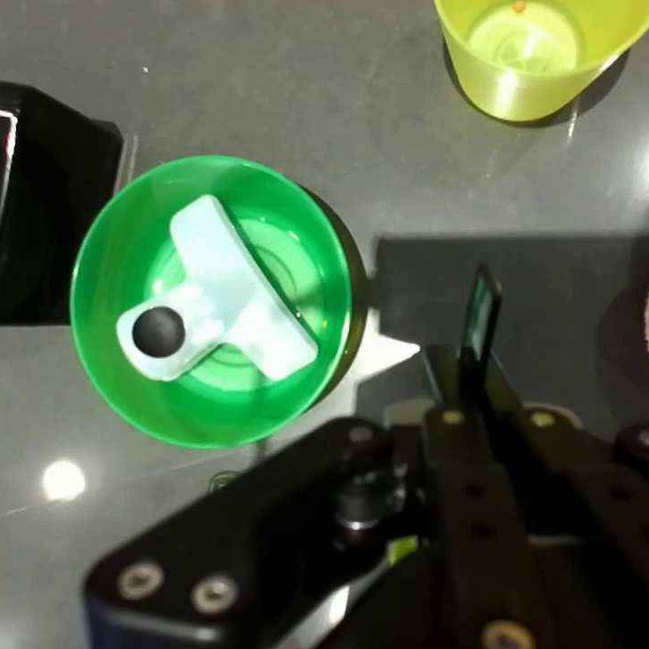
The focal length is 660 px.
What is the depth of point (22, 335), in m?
0.340
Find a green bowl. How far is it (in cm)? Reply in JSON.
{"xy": [217, 408], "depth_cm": 30.5}
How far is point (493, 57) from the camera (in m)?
0.296
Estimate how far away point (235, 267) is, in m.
0.292
